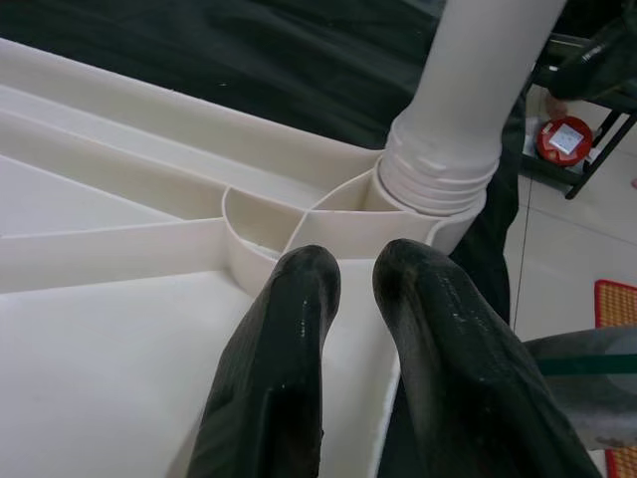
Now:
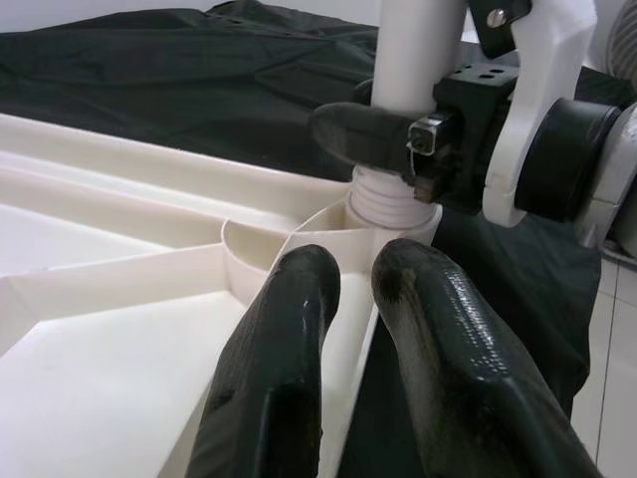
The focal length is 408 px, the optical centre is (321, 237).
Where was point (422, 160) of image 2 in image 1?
moved
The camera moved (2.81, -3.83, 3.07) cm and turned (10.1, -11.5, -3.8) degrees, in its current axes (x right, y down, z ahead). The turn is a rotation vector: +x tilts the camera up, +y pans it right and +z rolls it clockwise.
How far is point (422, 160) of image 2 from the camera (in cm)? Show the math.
Match in image 1: it moved, so can't triangulate
Estimated depth ~ 15.8 cm
